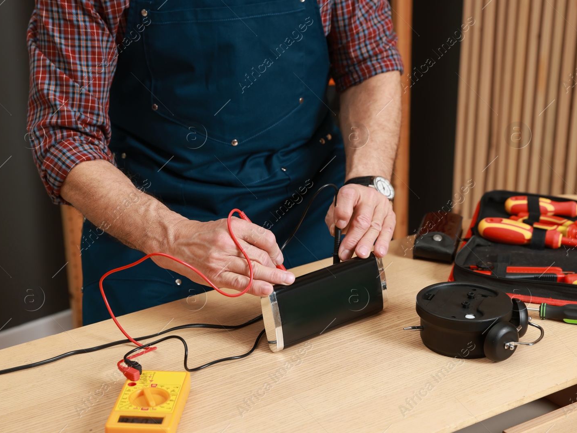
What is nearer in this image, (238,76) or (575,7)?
(238,76)

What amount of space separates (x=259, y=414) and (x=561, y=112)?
1878mm

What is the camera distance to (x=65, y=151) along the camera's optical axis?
1.05m

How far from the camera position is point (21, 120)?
1981mm

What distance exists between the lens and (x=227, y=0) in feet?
3.71

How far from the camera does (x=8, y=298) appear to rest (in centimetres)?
207

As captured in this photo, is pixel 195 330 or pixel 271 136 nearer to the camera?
pixel 195 330

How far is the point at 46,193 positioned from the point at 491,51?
1.94 meters

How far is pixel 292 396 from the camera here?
0.69m

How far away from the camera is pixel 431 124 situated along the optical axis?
2.64 m

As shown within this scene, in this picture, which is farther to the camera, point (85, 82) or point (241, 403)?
point (85, 82)

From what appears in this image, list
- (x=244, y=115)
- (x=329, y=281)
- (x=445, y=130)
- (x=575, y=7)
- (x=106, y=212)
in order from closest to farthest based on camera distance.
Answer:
(x=329, y=281), (x=106, y=212), (x=244, y=115), (x=575, y=7), (x=445, y=130)

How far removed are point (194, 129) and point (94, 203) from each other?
0.99 ft

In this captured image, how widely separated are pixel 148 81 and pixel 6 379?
702 millimetres

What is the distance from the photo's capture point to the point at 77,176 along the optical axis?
1.04 metres

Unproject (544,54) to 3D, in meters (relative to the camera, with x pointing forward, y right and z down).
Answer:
(2.06, 0.99, -0.63)

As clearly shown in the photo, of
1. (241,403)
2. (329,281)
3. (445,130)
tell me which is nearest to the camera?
(241,403)

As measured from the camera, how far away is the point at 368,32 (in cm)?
139

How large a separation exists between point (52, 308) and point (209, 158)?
1.41 m

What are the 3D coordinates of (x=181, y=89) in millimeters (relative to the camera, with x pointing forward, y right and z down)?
(1174, -241, -284)

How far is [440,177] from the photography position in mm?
2664

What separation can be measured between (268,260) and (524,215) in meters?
0.65

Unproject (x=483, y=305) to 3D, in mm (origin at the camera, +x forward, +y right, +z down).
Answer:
(798, 292, 133)
